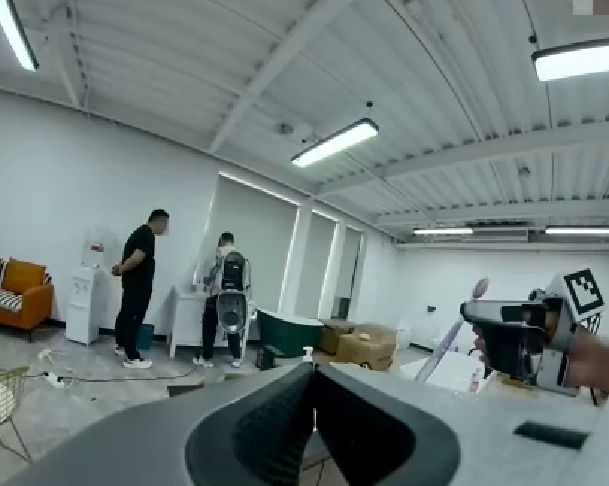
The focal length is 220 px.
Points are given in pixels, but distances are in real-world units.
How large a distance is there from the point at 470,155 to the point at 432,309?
381.8 centimetres

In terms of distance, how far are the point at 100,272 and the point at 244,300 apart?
5.689 ft

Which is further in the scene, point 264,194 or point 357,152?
point 264,194

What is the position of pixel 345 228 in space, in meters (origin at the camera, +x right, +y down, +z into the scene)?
(0.869, -0.305, 4.729)

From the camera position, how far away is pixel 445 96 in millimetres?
1494

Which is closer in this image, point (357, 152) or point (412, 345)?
point (357, 152)

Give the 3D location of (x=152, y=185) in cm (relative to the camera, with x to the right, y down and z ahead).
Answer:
(-198.3, -77.3, 262.1)

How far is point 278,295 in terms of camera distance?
3.814 metres

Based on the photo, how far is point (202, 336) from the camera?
236.4 cm

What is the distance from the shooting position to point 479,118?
157.0 cm

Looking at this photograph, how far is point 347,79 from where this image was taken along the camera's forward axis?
1625 millimetres

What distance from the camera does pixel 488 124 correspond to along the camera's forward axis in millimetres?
1589

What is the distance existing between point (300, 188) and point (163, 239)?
2.222m

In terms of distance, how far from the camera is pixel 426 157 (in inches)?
91.80

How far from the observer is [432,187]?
3.028 meters

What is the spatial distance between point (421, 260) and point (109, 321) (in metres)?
5.970

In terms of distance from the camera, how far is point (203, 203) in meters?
3.064

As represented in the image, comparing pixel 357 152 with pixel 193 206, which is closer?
pixel 357 152

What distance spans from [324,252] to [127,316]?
11.082 feet

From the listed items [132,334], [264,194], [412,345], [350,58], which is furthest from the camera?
[412,345]

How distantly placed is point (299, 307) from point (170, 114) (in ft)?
11.788

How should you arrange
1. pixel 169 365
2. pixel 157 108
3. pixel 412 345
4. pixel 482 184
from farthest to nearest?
pixel 412 345
pixel 482 184
pixel 157 108
pixel 169 365

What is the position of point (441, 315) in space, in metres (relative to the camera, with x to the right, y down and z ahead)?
(3.047, 1.594, 4.412)
